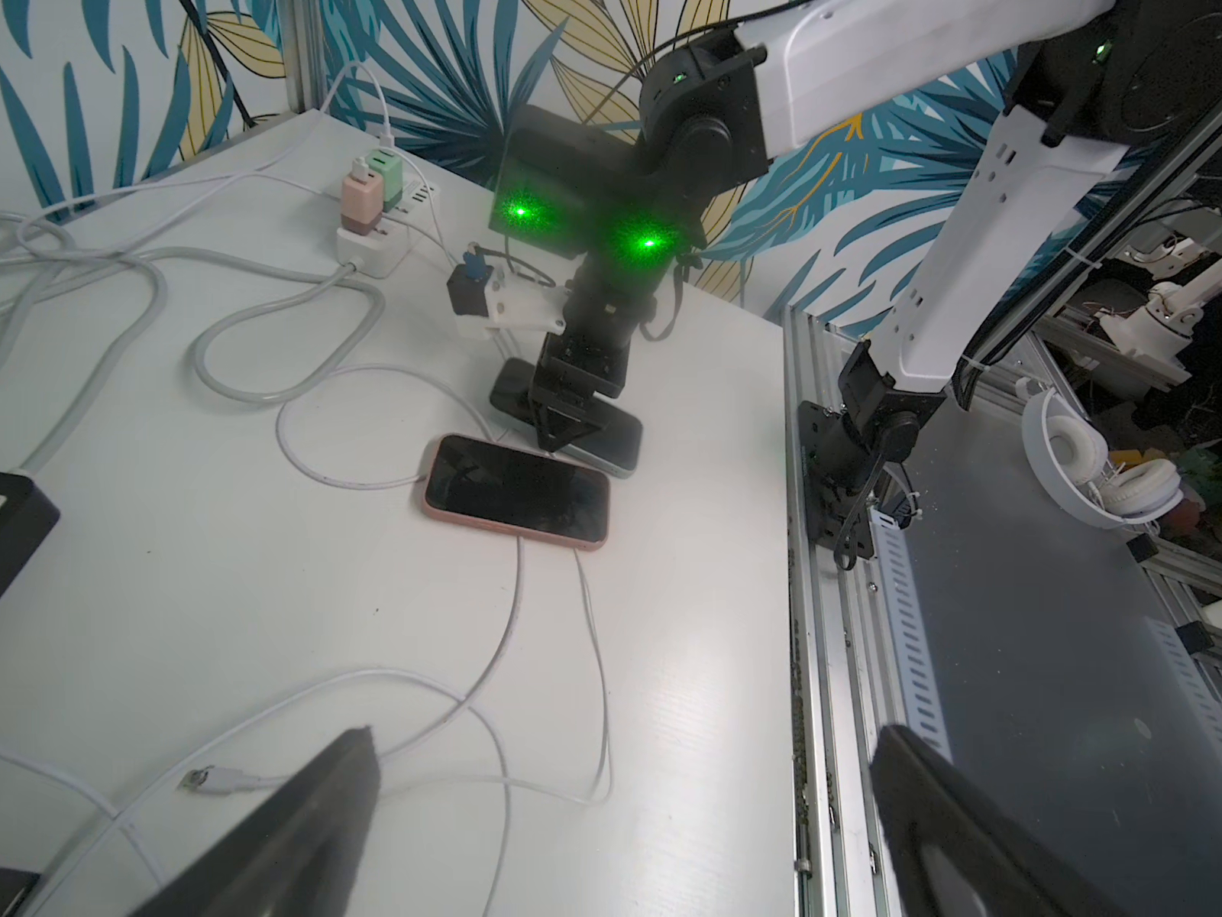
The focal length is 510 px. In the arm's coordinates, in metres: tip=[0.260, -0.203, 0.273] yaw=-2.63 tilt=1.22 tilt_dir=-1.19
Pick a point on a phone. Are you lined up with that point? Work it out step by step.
Phone: at (499, 488)
Where the gripper would land if it went straight down: (476, 877)
Gap right in the image ≈ -0.026 m (measured in the arm's xy plane; from this camera angle, the point appears right of the landing spot)
Gap up in the image ≈ 0.234 m
Image right, in the arm's axes = (cos(yaw), sin(yaw)) = (cos(-2.63), sin(-2.63)) = (-0.872, -0.490)
Image up, in the arm's axes = (-sin(yaw), cos(yaw)) = (0.490, -0.872)
Move = gap right × image right + gap up × image up = -0.026 × (-0.872, -0.490) + 0.234 × (0.490, -0.872) = (0.137, -0.191) m
Target = tip + move = (0.260, -0.203) + (0.137, -0.191) = (0.397, -0.394) m
Distance to move = √(0.137² + (-0.191)²) = 0.235 m
Lined up (within 0.02 m)? 0.235 ≥ 0.02, so no
